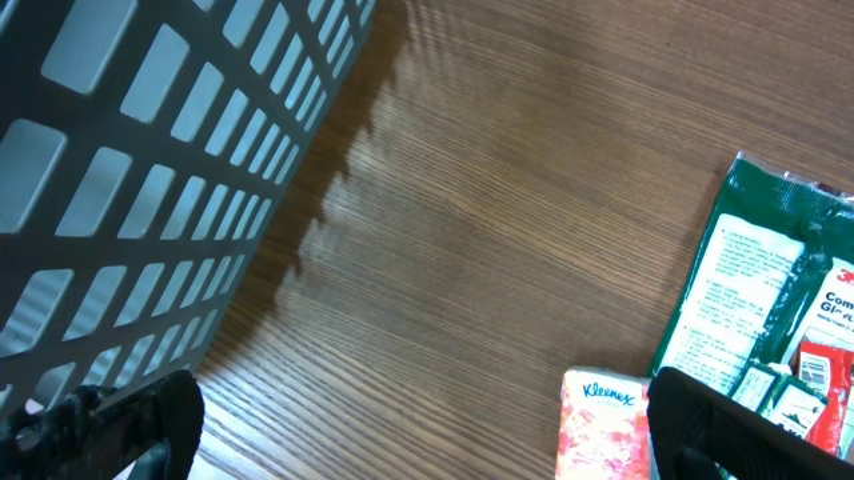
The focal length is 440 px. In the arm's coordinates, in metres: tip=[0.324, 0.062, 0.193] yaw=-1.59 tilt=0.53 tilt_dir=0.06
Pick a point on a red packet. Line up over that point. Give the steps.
Red packet: pixel (825, 360)
Where the gripper would land: (439, 312)
Gap right in the image ~ 0.240 m
Gap up in the image ~ -0.023 m
Image right, in the arm's axes = (cos(yaw), sin(yaw)) = (cos(-1.59), sin(-1.59)) = (-0.019, -1.000)
Image up, in the arm's axes = (-sin(yaw), cos(yaw)) = (1.000, -0.019)
Move = gap right * image right + gap up * image up = 0.240 * (-0.019, -1.000) + (-0.023) * (1.000, -0.019) = (-0.028, -0.240) m
Target = tip + move = (0.324, 0.062) + (-0.028, -0.240) = (0.296, -0.178) m
Length of the move = sqrt((-0.028)**2 + (-0.240)**2) = 0.242 m
Lined up before the move (within 0.02 m)? 0.242 >= 0.02, so no
